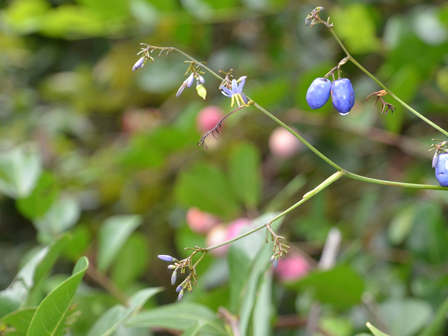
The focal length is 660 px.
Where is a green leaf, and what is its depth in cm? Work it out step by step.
Position in the image: (177, 318)
Endpoints: (128, 320), (223, 326)
Size in pixels = sqrt((223 - 128)^2 + (326 - 320)^2) = 95 px
Actual size: about 3.9 cm
Distance = focal length * actual size / size in pixels = 660 * 3.9 / 95 = 27.1 cm
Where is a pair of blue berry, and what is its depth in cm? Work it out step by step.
Position in the image: (332, 91)
Endpoints: (306, 92), (354, 96)
Size in pixels = sqrt((354 - 306)^2 + (96 - 92)^2) = 48 px
Actual size: about 1.5 cm
Distance = focal length * actual size / size in pixels = 660 * 1.5 / 48 = 20.6 cm
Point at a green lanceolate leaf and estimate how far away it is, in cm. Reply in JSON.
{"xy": [114, 321], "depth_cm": 25.6}
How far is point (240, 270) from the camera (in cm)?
27.9
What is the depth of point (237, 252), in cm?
28.5
